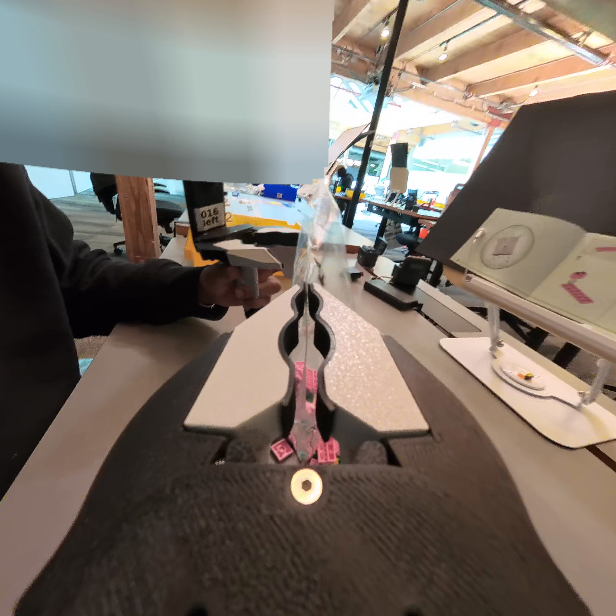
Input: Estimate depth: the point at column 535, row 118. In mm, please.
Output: 411
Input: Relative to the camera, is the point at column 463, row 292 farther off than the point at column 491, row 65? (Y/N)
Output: N
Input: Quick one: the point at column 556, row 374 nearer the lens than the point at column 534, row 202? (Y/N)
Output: N
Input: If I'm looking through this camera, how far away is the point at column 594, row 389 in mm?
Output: 340
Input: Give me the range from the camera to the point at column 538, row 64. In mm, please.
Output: 4628
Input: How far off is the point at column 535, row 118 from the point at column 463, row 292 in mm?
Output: 2964
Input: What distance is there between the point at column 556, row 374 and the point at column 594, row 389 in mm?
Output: 140
